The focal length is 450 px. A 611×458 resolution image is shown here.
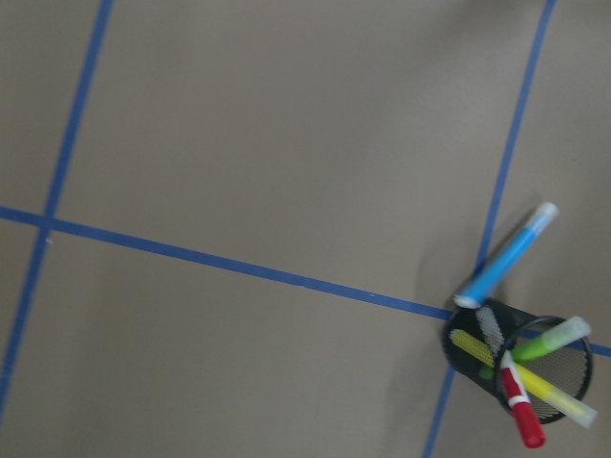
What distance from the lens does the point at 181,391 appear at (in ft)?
1.330

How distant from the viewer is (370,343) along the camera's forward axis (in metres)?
0.434

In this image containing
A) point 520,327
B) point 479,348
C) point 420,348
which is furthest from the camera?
point 420,348

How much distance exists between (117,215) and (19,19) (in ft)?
0.584

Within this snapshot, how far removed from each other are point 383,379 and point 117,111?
0.349m

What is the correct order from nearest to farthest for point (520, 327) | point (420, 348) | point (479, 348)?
point (520, 327) → point (479, 348) → point (420, 348)

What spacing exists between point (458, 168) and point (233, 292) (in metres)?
0.249

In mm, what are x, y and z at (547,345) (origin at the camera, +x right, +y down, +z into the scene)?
(199, 97, 367)

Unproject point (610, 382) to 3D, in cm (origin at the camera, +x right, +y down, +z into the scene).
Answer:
(33.4, 16.8, 48.5)

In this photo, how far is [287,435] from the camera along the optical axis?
42.5cm

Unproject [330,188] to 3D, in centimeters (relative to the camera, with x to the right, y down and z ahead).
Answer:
(2.4, -3.8, 42.0)

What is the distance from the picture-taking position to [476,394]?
45.7 centimetres

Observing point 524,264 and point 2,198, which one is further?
point 524,264

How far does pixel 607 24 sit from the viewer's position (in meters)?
0.461

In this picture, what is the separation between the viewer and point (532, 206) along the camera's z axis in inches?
18.01

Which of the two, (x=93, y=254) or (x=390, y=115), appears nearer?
(x=93, y=254)

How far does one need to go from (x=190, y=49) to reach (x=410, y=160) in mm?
225

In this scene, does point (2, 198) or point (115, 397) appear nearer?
point (2, 198)

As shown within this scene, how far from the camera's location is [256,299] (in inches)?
16.27

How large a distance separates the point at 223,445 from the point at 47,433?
0.503 feet

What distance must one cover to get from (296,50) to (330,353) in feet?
0.934

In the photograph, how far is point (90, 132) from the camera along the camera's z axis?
381 mm

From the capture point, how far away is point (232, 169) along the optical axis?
1.324 ft
